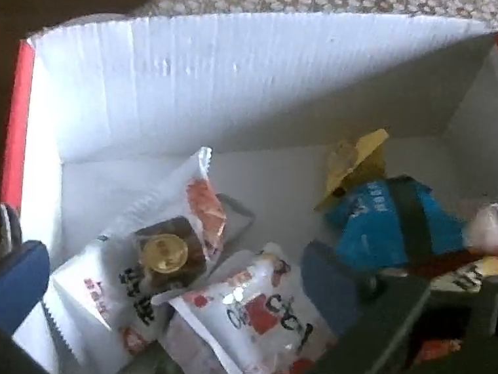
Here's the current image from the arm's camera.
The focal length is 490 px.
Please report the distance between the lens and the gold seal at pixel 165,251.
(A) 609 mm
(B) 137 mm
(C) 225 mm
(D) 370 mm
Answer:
(C)
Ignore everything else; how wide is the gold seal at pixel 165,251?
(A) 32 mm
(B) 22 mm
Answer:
(B)
